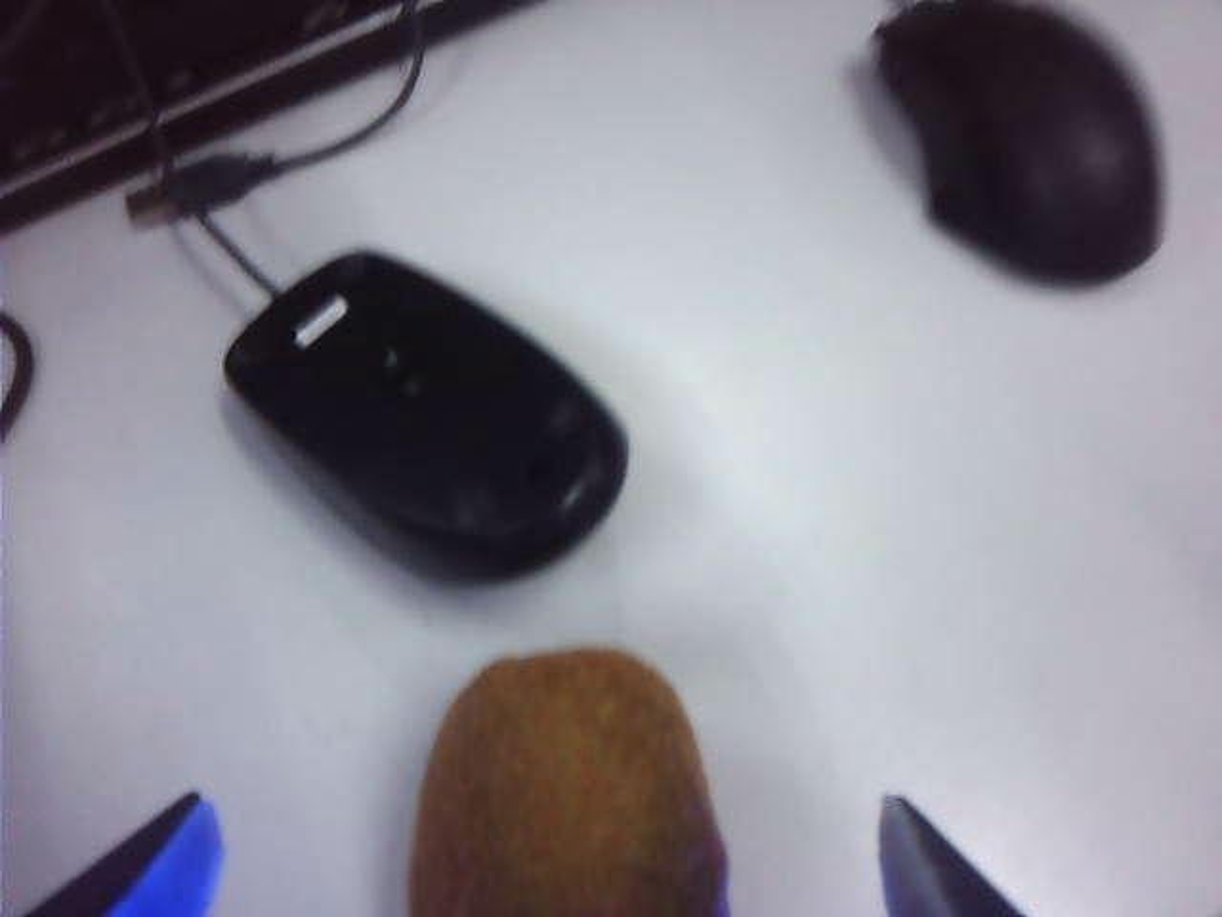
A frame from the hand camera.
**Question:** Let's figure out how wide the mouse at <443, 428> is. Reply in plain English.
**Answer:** Edge to edge, the mouse at <443, 428> spans 2.1 in.

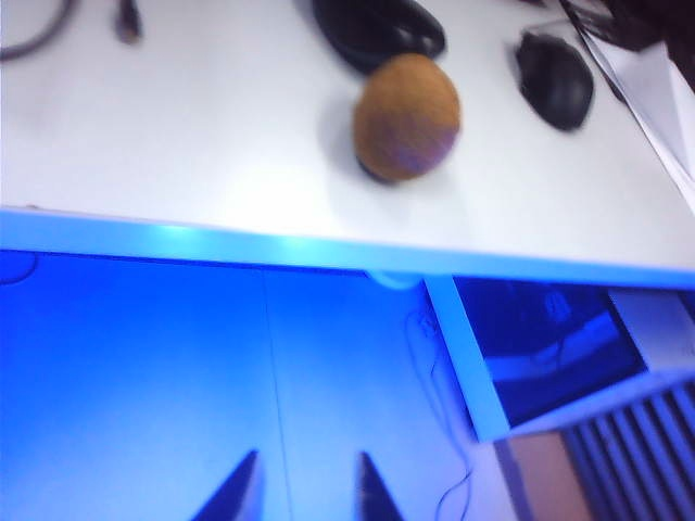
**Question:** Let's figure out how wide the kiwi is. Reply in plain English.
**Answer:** Edge to edge, the kiwi spans 2.1 in.

